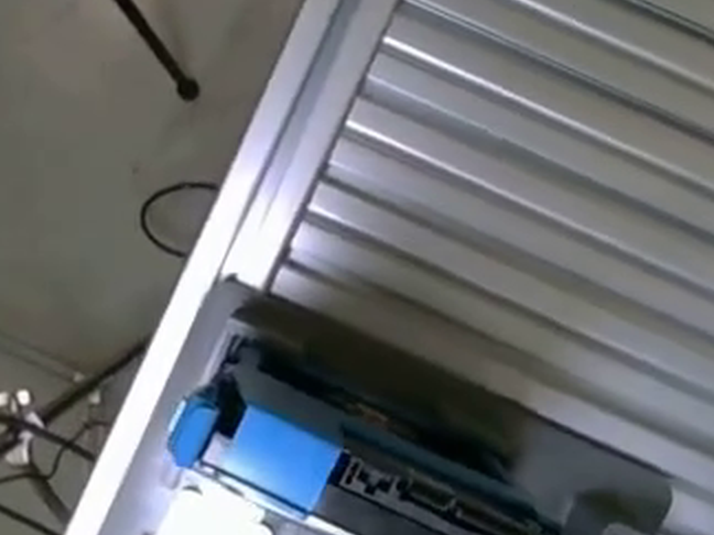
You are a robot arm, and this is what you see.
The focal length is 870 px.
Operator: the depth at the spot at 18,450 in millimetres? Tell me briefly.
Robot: The depth is 833 mm.
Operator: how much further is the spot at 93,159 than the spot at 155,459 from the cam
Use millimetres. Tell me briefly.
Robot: By about 837 mm.
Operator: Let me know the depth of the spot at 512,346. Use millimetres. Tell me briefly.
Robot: It's roughly 382 mm from the lens.
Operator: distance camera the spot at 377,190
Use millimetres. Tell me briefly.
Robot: That's 379 mm.
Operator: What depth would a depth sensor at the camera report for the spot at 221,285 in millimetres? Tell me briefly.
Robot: Roughly 371 mm from the viewpoint.
